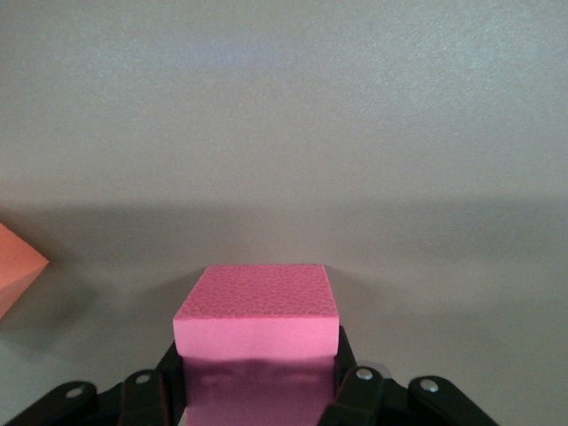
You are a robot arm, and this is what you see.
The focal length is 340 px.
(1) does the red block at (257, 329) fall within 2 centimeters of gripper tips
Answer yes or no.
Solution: no
